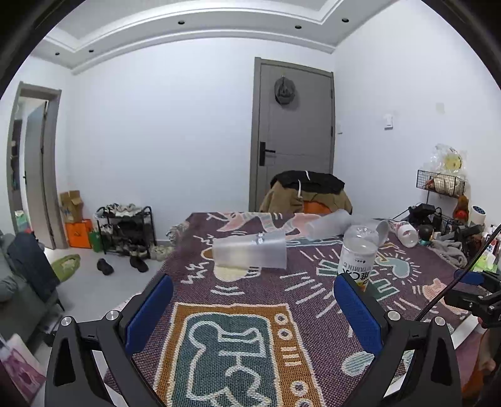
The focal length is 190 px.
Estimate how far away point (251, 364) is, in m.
0.184
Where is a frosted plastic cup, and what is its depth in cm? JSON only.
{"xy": [261, 249], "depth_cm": 38.0}
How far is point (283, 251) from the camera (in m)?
0.369
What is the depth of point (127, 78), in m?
1.347
